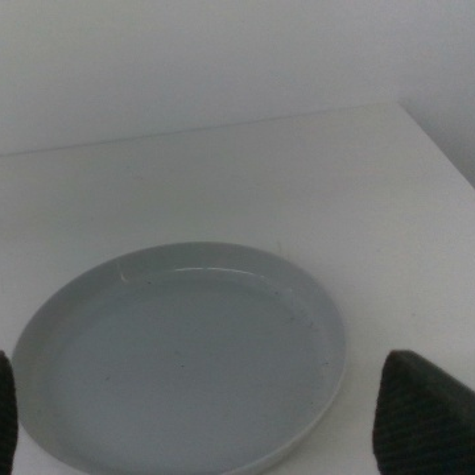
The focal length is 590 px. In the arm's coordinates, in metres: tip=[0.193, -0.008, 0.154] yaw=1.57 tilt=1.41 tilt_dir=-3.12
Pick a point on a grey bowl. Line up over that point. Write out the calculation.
Grey bowl: pixel (180, 358)
Where the gripper would land: below the image
Offset right in the image ≈ -0.016 m
Offset up in the image ≈ 0.176 m
Image right, in the arm's axes = (cos(yaw), sin(yaw)) = (cos(1.57), sin(1.57)) = (0.001, 1.000)
Image up, in the arm's axes = (-sin(yaw), cos(yaw)) = (-1.000, 0.001)
Move = offset right × image right + offset up × image up = -0.016 × (0.001, 1.000) + 0.176 × (-1.000, 0.001) = (-0.176, -0.016) m
New position = tip + move = (0.193, -0.008) + (-0.176, -0.016) = (0.017, -0.024) m
Length of the move = √((-0.176)² + (-0.016)²) = 0.177 m
Lined up before moving (within 0.02 m)? 0.177 ≥ 0.02, so no
